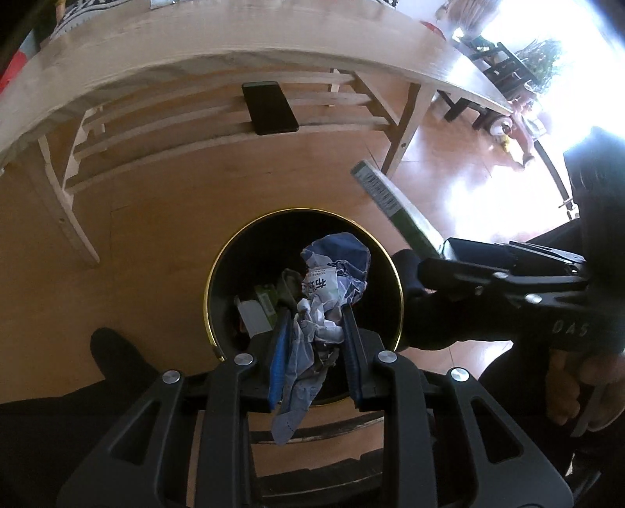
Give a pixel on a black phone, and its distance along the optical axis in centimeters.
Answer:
(270, 108), 37.9 centimeters

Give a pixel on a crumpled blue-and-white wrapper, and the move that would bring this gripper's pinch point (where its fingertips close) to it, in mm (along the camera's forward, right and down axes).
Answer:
(328, 297), offset (-17, 8, -14)

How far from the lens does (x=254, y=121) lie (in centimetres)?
36.1

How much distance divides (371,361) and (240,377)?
0.154ft

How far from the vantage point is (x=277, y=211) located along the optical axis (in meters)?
0.284

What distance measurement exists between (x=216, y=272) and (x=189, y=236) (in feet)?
1.001

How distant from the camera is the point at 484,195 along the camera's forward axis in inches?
34.35

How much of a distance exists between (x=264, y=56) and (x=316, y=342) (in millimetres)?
188

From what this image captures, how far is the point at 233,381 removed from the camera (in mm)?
66

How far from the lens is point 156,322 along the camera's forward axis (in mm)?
420

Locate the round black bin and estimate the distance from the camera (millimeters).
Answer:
(219, 274), 264 millimeters

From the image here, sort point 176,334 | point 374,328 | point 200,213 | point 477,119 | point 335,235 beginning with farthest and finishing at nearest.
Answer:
point 477,119 > point 200,213 > point 176,334 > point 374,328 > point 335,235

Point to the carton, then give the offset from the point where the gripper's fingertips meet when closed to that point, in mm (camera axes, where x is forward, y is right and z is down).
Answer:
[395, 203], offset (2, 48, -64)

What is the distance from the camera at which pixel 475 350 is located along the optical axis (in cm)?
60.3

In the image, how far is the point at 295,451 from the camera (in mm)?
409

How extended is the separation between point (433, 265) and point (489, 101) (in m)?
0.358

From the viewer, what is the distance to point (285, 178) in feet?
2.006

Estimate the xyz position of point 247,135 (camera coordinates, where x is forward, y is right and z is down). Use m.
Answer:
(0.363, -0.112, -0.200)

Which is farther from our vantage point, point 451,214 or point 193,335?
point 451,214

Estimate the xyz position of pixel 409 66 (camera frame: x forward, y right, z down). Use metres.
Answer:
(0.181, 0.101, -0.196)

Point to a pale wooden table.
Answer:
[234,43]
